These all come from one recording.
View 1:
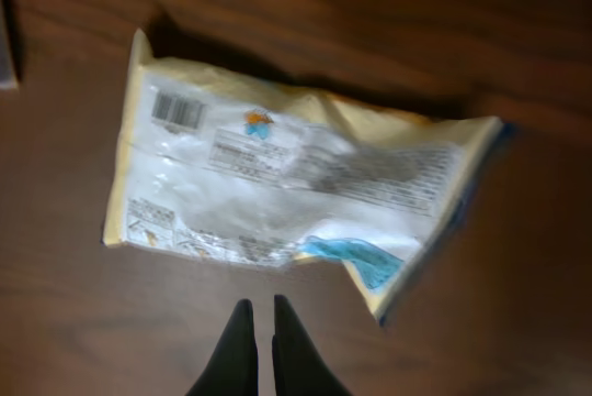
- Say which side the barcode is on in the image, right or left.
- left
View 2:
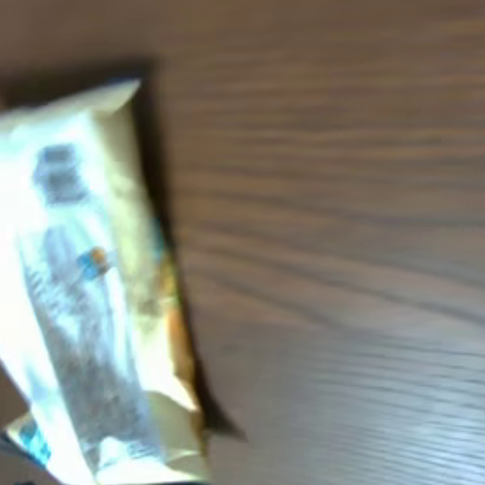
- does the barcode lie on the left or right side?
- left
